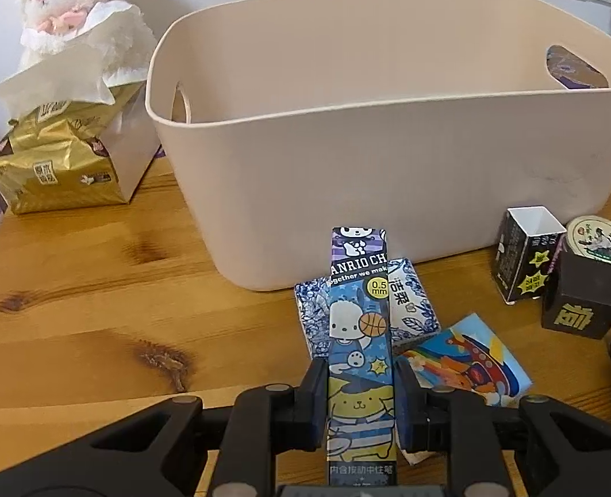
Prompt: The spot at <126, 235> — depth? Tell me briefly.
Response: Approximately 29.2 cm.

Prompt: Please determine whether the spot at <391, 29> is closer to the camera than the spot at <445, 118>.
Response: no

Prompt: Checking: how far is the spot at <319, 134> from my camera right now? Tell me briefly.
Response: Estimated at 15.7 cm.

